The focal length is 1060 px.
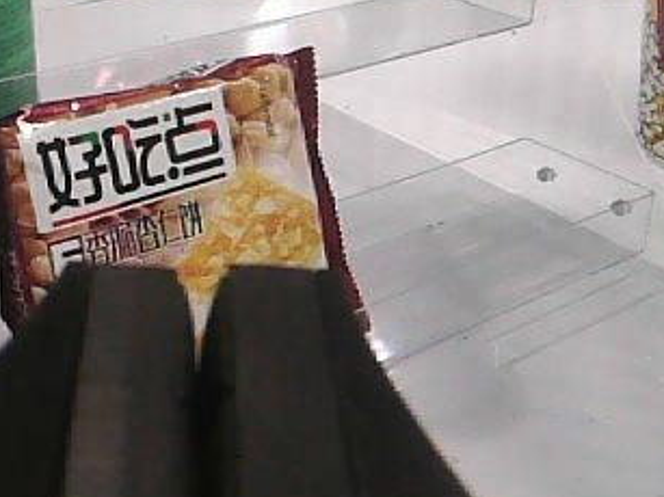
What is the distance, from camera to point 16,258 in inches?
13.54

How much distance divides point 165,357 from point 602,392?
37.2 centimetres

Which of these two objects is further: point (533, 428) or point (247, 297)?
point (533, 428)

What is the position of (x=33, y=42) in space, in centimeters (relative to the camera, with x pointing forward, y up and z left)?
(37.9, 7.6, 11.0)

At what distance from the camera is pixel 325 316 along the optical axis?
0.105m

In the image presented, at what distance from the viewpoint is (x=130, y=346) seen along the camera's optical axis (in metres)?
0.096

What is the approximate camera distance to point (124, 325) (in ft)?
0.326

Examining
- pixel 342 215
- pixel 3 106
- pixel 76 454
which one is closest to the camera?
pixel 76 454

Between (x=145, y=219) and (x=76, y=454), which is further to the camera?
(x=145, y=219)

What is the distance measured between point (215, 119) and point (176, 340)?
11.26 inches

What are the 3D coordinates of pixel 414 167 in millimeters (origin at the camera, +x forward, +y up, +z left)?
(616, 47, -47)

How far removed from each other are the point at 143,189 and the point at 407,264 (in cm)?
19.0

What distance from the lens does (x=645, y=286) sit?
515 millimetres

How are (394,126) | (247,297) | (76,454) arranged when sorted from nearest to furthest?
(76,454), (247,297), (394,126)

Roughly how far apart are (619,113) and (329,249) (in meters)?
0.334

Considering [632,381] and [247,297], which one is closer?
[247,297]

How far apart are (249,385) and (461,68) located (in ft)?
2.281

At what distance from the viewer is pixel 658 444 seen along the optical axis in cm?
42.1

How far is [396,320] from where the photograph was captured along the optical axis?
18.88 inches

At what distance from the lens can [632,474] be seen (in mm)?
405

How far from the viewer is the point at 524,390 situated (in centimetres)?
44.3

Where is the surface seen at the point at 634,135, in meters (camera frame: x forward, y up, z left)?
(0.664, 0.070, -0.181)

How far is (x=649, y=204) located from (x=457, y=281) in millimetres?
134
